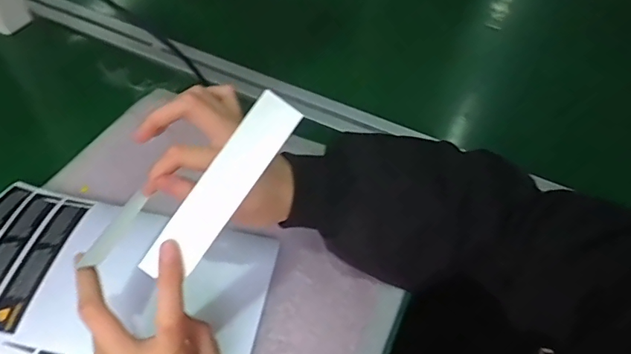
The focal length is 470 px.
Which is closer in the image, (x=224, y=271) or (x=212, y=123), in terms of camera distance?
(x=212, y=123)

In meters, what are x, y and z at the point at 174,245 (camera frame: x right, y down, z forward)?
(-0.078, 0.038, 0.257)

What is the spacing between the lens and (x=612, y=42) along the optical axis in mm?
1034

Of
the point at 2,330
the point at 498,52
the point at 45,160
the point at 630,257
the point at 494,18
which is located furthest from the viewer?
the point at 498,52

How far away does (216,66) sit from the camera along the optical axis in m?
0.554

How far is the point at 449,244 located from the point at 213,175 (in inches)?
7.83

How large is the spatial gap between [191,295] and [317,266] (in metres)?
0.104

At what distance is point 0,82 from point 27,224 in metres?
0.354

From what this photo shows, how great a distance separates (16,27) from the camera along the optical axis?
574 millimetres

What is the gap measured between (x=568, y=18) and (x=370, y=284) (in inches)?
36.59

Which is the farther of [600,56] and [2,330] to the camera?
[600,56]

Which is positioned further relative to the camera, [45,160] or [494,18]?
[494,18]

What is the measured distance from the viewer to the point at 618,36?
100.9 centimetres

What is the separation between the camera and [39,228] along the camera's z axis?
1.261ft

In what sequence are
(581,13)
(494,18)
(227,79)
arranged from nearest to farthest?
(227,79), (581,13), (494,18)

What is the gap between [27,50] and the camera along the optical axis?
2.059 feet

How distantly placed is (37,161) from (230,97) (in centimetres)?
50.6

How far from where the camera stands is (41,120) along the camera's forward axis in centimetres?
68.4

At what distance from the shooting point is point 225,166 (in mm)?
254

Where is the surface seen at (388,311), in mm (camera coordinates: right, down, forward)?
(59, 108, 374)

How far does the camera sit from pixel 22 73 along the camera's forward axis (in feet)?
2.101

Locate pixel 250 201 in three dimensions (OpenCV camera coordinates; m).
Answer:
(-0.045, 0.017, 0.325)

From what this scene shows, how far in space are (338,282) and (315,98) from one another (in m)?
0.233
